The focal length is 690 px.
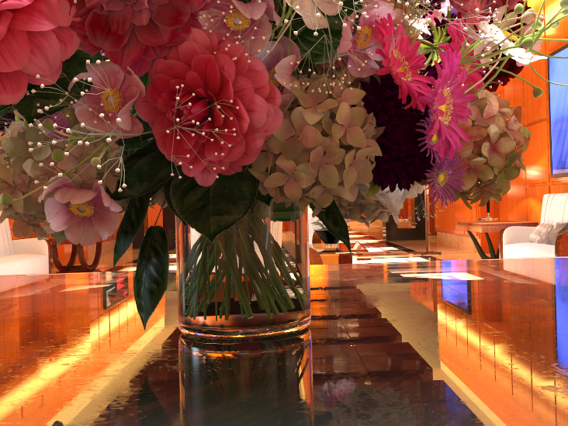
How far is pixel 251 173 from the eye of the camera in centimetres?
58

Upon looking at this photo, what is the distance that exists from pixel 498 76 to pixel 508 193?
9387mm

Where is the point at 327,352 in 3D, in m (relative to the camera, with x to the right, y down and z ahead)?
(0.04, 0.12, 0.61)

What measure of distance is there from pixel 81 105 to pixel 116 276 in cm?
91

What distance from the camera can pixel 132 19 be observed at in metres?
0.50

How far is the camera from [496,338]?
640 millimetres

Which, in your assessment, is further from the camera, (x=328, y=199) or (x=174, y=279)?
(x=174, y=279)

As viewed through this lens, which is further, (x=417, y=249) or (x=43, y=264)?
(x=417, y=249)

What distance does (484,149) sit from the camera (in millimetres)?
625

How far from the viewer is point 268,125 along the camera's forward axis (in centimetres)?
51

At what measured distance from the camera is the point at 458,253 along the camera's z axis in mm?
11556

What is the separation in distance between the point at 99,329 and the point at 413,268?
2.46 ft

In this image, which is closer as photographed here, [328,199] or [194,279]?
[328,199]

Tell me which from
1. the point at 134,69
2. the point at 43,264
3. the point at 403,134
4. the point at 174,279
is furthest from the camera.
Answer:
the point at 43,264

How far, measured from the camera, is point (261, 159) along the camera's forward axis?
0.56 meters

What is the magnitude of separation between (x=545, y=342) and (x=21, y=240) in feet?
28.8

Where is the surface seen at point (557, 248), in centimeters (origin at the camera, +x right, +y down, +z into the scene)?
(248, 33, 611)

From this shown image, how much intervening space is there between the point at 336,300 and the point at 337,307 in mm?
64

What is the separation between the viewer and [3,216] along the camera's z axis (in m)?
0.60

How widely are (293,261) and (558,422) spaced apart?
35cm

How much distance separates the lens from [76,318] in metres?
0.86

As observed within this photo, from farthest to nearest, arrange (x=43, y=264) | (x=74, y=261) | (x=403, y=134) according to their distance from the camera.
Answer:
(x=74, y=261)
(x=43, y=264)
(x=403, y=134)

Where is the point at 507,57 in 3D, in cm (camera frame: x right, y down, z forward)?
(19, -13, 58)
